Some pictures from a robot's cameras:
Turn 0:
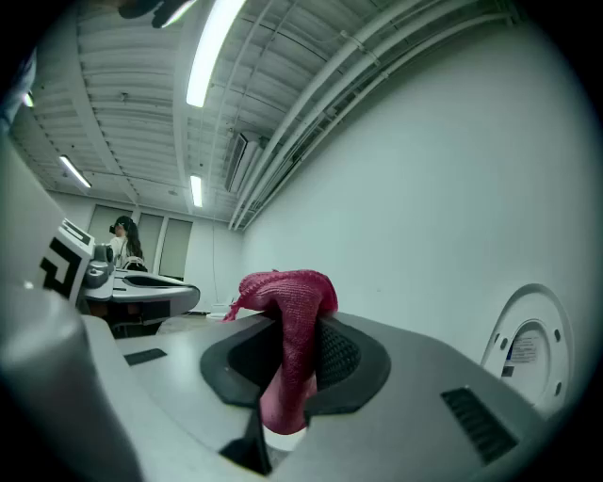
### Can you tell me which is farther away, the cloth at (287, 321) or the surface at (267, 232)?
surface at (267, 232)

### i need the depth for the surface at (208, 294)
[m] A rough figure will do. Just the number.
3.3

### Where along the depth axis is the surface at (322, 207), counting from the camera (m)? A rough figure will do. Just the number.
1.4

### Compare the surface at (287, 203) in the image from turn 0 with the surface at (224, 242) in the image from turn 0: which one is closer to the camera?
surface at (287, 203) in the image from turn 0

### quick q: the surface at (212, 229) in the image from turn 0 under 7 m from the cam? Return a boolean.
True

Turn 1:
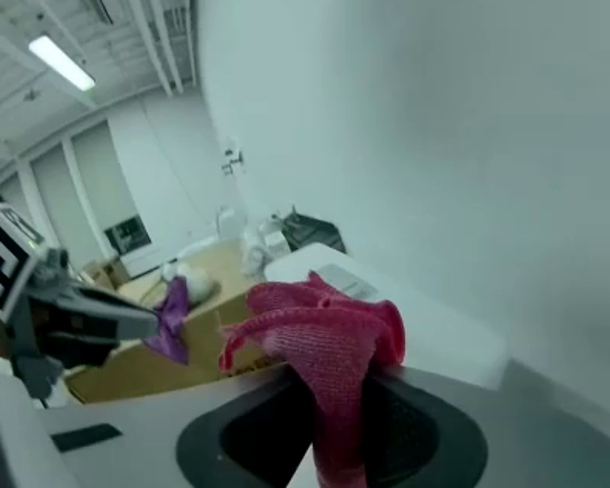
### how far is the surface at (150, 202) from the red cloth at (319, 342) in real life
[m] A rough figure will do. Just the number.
4.3

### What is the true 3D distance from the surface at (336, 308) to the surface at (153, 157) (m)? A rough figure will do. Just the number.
4.3

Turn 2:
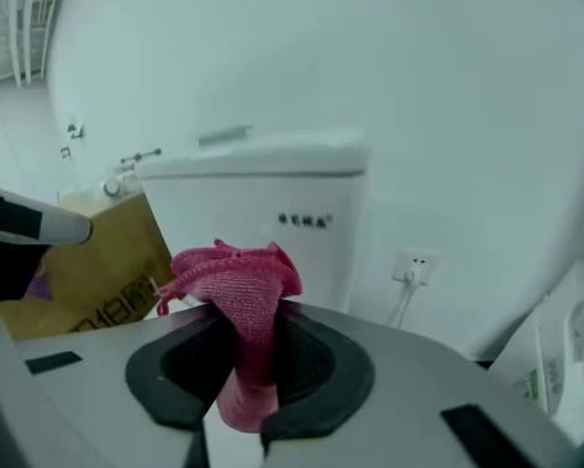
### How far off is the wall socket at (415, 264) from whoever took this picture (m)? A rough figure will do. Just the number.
0.4

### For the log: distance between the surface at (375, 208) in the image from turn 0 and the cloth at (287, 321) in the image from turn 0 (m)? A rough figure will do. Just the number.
1.0

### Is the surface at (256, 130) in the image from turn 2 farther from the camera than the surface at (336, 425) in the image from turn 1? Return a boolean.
True

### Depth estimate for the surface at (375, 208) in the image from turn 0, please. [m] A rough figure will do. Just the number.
0.9

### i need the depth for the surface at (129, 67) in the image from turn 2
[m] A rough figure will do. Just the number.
0.3

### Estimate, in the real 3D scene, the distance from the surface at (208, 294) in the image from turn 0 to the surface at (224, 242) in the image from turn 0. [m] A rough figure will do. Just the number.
1.6

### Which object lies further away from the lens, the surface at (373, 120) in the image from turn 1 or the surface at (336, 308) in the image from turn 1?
surface at (373, 120) in the image from turn 1

